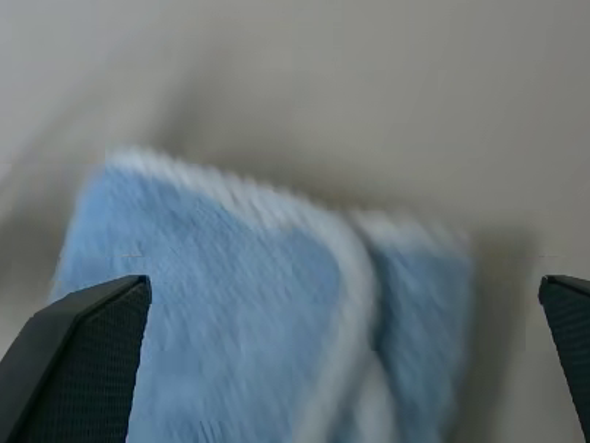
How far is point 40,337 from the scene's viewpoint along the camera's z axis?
0.070 meters

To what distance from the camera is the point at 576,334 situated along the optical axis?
91 mm

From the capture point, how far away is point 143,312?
0.327 feet

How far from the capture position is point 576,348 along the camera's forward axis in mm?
92

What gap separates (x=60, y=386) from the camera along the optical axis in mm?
64

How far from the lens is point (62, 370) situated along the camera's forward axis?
0.211 feet

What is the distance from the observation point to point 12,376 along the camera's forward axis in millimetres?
64

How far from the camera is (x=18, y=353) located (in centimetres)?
6.8
